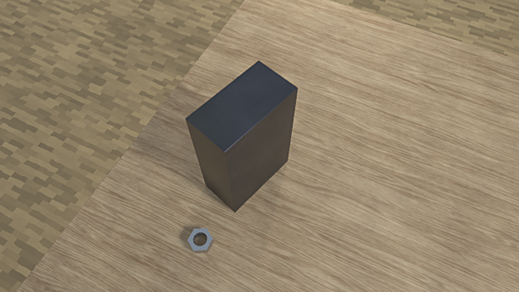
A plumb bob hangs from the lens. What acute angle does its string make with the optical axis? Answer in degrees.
30

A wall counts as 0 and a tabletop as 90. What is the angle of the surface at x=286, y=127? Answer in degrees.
0

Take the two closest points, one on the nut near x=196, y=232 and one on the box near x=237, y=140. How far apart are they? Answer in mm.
59

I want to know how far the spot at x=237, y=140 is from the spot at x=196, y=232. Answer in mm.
234

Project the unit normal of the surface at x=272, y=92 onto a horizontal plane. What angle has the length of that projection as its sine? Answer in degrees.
0

